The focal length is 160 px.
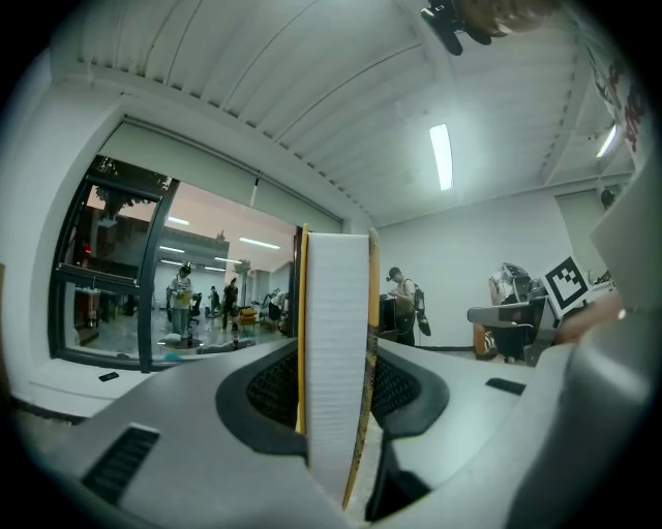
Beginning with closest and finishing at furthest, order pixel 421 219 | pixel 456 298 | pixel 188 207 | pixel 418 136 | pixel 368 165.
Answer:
1. pixel 188 207
2. pixel 418 136
3. pixel 368 165
4. pixel 456 298
5. pixel 421 219

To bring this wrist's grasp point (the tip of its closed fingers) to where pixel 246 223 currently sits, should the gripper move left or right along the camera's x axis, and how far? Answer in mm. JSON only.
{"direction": "left", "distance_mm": 1029}

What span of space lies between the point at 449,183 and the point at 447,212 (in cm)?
132.8

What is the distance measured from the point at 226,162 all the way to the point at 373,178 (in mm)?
2163

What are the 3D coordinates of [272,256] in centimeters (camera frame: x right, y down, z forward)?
(-78.3, -5.1, 207.4)

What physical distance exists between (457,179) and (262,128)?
307.6 cm

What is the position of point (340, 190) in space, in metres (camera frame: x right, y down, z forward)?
(0.205, -1.279, 2.709)

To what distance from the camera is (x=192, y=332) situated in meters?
1.507

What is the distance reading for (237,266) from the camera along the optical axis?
5.571 feet

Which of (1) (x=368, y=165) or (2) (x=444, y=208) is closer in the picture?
(1) (x=368, y=165)

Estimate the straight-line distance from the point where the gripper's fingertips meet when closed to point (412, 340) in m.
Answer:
2.667

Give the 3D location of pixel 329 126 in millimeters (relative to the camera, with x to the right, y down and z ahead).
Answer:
(-2, -1562, 1491)

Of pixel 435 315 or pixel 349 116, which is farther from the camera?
pixel 435 315

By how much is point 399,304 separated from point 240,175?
9.446 ft

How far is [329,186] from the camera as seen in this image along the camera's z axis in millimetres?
2481

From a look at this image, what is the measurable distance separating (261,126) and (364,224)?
2739 mm

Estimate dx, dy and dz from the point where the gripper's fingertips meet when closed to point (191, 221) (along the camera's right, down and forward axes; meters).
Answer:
(-1.411, -0.450, 1.157)

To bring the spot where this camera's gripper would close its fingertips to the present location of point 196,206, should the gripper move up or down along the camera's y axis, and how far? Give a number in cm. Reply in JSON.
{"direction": "up", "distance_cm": 62.5}

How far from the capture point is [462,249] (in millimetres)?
2565

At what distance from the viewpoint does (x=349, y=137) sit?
1649 mm

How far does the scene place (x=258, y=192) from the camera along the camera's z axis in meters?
1.753

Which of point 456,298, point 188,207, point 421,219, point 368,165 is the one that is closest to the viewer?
point 188,207

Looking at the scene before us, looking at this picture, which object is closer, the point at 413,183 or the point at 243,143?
the point at 243,143

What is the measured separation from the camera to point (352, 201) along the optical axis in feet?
9.891

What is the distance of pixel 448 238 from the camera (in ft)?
9.089

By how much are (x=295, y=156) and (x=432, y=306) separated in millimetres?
3593

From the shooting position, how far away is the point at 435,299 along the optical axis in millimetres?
2753
